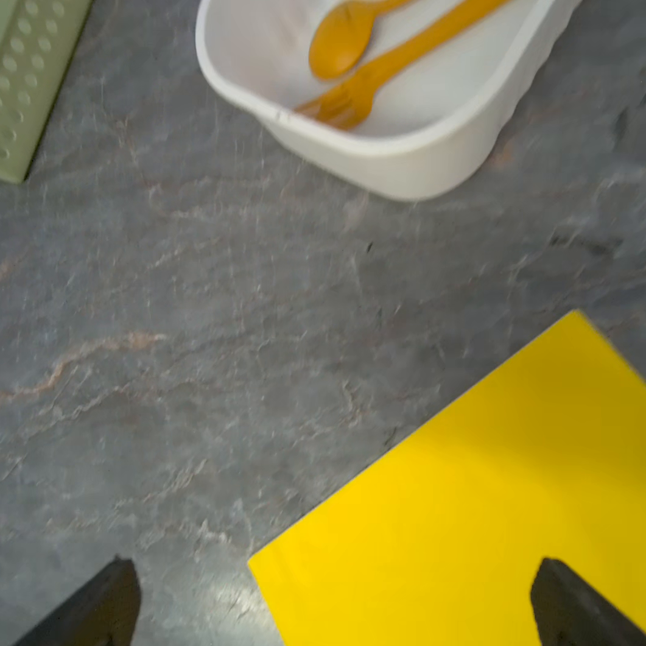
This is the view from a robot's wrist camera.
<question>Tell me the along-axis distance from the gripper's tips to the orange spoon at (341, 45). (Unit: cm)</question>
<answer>It's 22.5 cm.</answer>
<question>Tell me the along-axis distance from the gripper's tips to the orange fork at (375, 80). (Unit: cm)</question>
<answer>It's 20.9 cm.</answer>
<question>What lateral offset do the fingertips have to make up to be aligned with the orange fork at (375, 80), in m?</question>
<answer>For the orange fork at (375, 80): 0.026 m right.</answer>
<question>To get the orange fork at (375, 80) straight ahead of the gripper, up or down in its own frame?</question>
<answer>Shift up.</answer>
